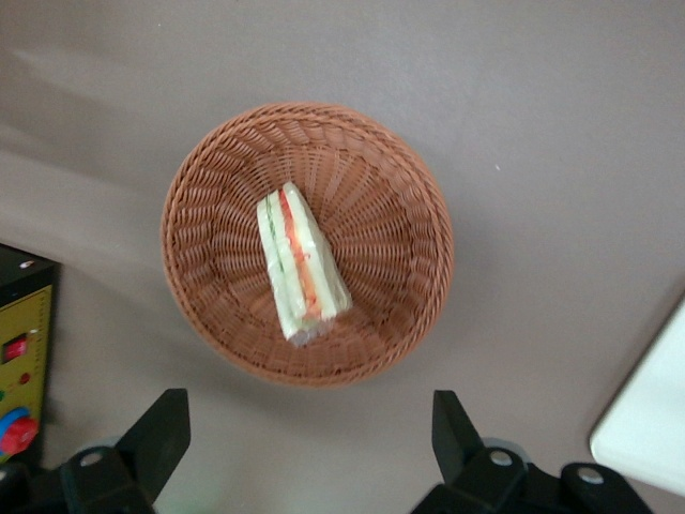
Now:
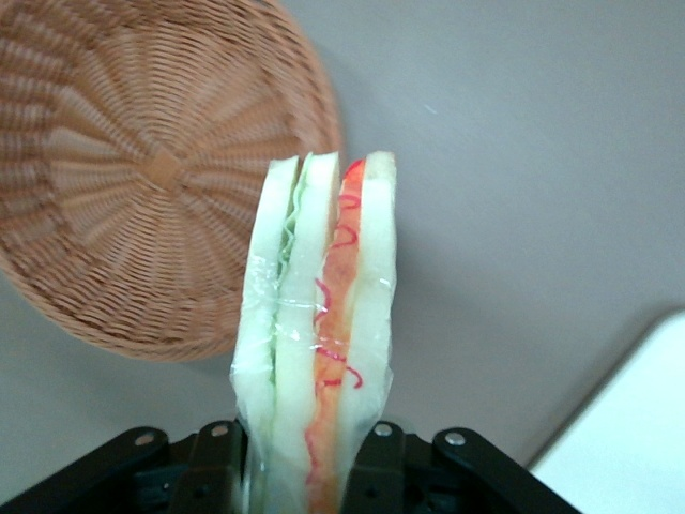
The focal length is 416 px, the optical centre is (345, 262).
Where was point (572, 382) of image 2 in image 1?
[633, 340]
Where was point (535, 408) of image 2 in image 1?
[608, 363]
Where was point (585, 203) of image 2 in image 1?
[624, 212]
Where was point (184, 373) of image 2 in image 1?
[338, 388]
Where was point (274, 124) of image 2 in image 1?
[385, 203]
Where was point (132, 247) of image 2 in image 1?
hidden
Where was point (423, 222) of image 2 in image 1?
[503, 248]
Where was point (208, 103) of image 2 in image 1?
[333, 197]
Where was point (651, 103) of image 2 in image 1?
[663, 132]
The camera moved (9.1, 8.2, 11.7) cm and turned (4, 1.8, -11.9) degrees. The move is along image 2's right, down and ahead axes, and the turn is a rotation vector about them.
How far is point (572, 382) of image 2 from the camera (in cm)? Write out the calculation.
In image 1: (633, 340)
Lens distortion: small
Corrected for the turn = (633, 340) rotated by (-4, -1.8, 11.9) degrees = (595, 425)
Shift in y = 425 − 382 = 43 px
Pixels from centre = 425 − 262 = 163 px
Depth = (focal length × move down − pixels from centre × move ahead) ÷ shift = (416 × 8.2 − 163 × 11.7) ÷ 43 = (3411.2 − 1907.1) ÷ 43 = 1504.1 ÷ 43 = 35.0 cm
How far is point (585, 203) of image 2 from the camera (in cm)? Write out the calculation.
In image 1: (624, 212)
Lens distortion: small
Corrected for the turn = (624, 212) rotated by (-4, -1.8, 11.9) degrees = (606, 298)
Shift in y = 298 − 203 = 95 px
Pixels from centre = 298 − 262 = 36 px
Depth = (focal length × move down − pixels from centre × move ahead) ÷ shift = (416 × 8.2 − 36 × 11.7) ÷ 95 = (3411.2 − 421.2) ÷ 95 = 2990 ÷ 95 = 31.5 cm
